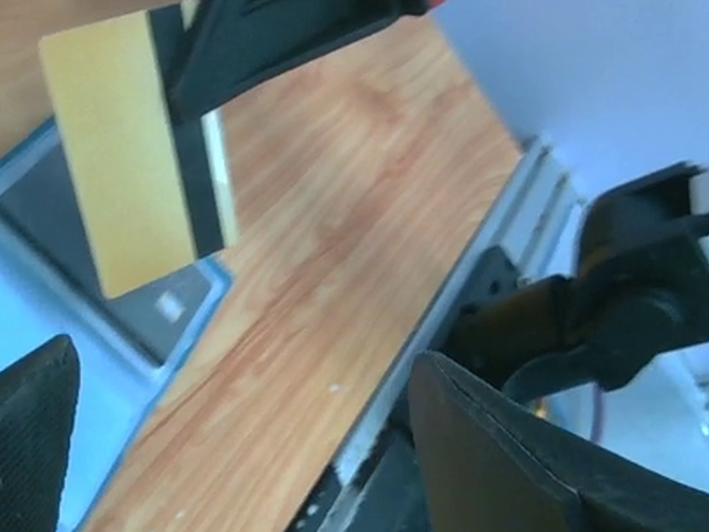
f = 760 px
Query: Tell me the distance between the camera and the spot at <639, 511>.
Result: Roughly 0.075 metres.
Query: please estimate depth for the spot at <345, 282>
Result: That's 0.404 metres.
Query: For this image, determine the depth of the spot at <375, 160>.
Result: Close to 0.477 metres.
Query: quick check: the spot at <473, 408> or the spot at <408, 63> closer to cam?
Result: The spot at <473, 408>, I think.
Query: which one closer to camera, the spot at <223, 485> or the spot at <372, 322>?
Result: The spot at <223, 485> is closest.
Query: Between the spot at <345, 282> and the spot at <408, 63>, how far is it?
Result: That's roughly 0.232 metres.
